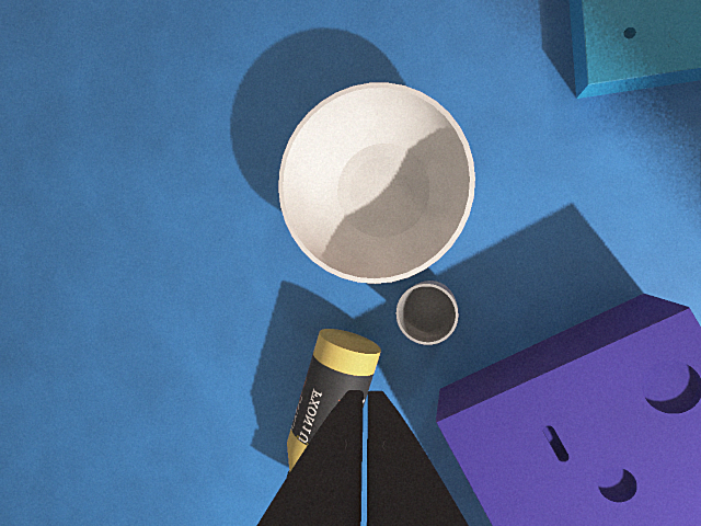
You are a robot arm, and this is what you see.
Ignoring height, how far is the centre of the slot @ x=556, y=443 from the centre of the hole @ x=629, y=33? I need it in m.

0.228 metres

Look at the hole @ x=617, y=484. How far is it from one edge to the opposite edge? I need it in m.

0.019 metres

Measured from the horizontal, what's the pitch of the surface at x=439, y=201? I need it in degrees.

44 degrees

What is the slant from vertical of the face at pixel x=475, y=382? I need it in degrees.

0 degrees

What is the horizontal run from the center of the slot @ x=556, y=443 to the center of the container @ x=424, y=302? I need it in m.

0.096 metres

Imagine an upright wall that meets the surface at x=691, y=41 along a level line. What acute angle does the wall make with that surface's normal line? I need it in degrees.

0 degrees

